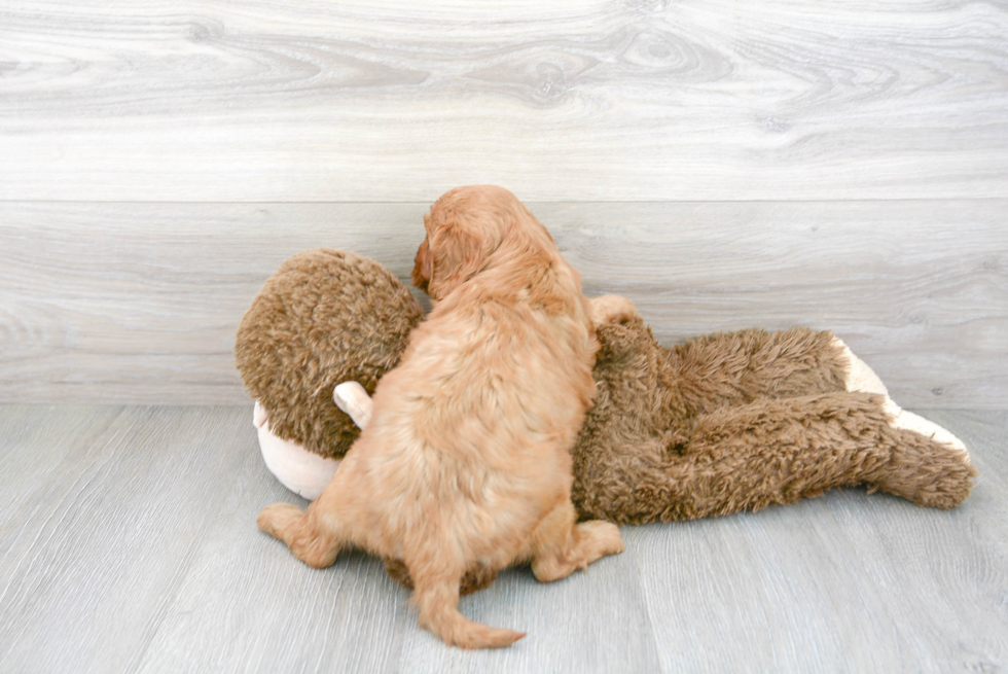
The real width of the golden puppy is roughly 14 centimeters.
